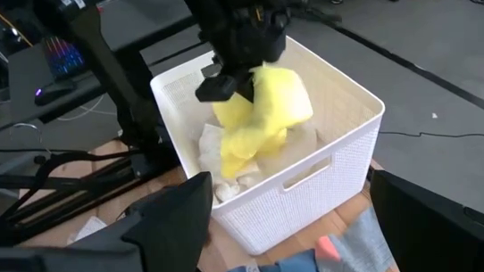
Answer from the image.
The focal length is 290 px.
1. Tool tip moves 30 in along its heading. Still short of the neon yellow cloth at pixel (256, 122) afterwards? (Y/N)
N.
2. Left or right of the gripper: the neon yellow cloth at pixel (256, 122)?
Left.
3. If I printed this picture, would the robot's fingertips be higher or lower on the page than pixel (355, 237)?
Higher.
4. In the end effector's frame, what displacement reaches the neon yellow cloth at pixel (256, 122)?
1.2 in to the left, 3.3 in down, 12.8 in forward.
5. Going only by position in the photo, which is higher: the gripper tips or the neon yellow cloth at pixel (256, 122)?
The neon yellow cloth at pixel (256, 122).
